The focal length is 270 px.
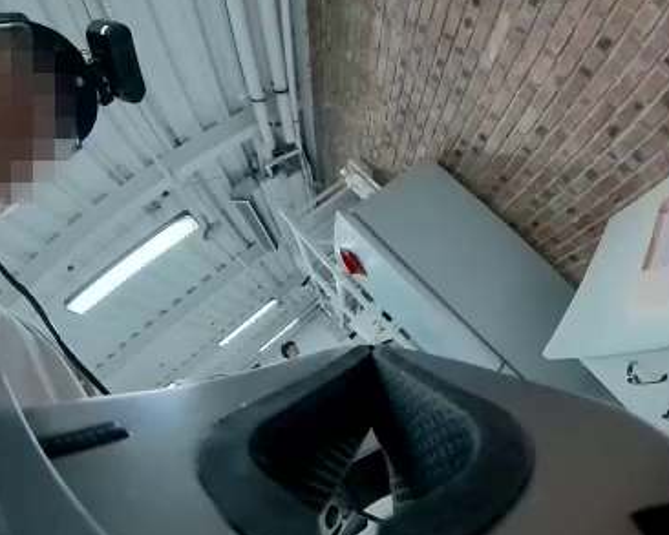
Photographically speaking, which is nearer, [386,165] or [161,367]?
[386,165]

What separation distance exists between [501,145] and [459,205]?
314 mm

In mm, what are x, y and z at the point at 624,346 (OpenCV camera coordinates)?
(519, 175, 353)

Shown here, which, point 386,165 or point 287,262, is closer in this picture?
point 386,165

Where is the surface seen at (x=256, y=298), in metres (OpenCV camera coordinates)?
(-1.341, 0.549, 4.864)

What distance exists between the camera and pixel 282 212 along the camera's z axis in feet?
5.646

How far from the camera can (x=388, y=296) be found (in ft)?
4.116

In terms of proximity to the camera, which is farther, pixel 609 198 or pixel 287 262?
pixel 287 262

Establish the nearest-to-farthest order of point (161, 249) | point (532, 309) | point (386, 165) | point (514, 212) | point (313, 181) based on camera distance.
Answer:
point (532, 309) → point (514, 212) → point (386, 165) → point (161, 249) → point (313, 181)

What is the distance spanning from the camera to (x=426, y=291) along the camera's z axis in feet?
3.198

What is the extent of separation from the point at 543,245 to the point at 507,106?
2.175ft

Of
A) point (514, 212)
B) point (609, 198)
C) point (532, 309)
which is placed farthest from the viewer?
point (514, 212)

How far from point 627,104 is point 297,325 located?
4.834m

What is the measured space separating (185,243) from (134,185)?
1.096 meters

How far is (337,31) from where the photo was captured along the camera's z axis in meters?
1.132

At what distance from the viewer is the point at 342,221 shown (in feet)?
3.620

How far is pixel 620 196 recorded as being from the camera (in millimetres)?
613

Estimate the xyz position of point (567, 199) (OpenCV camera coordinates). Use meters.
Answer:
(0.872, -0.226, 0.803)

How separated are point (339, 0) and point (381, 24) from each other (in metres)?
0.298

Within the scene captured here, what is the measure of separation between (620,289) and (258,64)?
1.918 metres

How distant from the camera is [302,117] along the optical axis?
2.120m

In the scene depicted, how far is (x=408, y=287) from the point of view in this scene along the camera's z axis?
1.002 metres

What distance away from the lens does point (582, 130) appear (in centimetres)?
59.1
